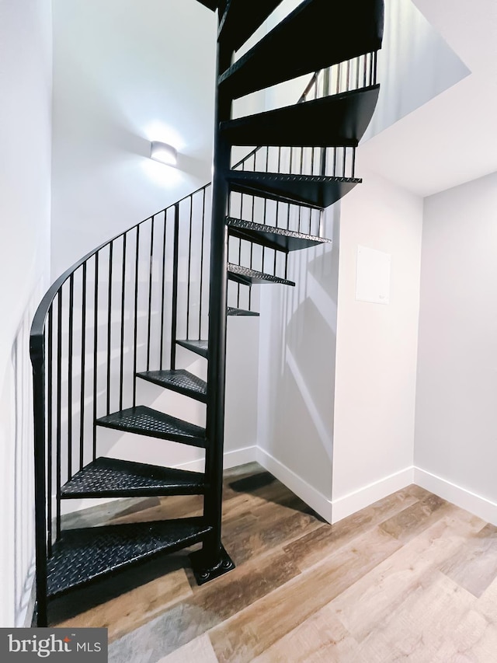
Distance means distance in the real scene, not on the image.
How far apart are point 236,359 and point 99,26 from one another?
2.77 m

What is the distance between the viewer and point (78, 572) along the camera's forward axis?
1.19 m

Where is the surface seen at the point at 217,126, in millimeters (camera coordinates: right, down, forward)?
(-171, -1141, 1460)

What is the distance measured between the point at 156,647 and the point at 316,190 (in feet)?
7.57

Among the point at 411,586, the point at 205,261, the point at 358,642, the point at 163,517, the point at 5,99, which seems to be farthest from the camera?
the point at 205,261

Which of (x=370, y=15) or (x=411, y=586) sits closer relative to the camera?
(x=370, y=15)

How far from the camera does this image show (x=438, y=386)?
218 centimetres

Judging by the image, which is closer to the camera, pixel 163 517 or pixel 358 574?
pixel 358 574

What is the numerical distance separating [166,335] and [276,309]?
1.01 metres

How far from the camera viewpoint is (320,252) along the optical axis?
6.41 feet

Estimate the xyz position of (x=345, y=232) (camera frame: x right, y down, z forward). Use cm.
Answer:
(67, -68, 182)

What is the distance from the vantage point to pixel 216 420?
150 centimetres

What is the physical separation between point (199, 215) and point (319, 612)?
2.66 metres

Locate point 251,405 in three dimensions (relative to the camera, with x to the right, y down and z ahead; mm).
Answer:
(36, 751, 2670)

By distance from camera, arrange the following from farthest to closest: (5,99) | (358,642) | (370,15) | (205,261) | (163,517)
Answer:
(205,261) > (163,517) > (358,642) > (370,15) > (5,99)

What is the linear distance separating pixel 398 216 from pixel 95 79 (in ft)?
8.19

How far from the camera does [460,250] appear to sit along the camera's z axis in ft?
6.72

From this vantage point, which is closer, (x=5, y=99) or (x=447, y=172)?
(x=5, y=99)

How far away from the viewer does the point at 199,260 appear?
2285 mm

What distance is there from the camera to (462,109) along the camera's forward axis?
1361 mm

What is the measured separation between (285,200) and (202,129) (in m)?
1.33

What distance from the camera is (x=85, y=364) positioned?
1.91 meters

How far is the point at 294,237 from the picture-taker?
61.5 inches
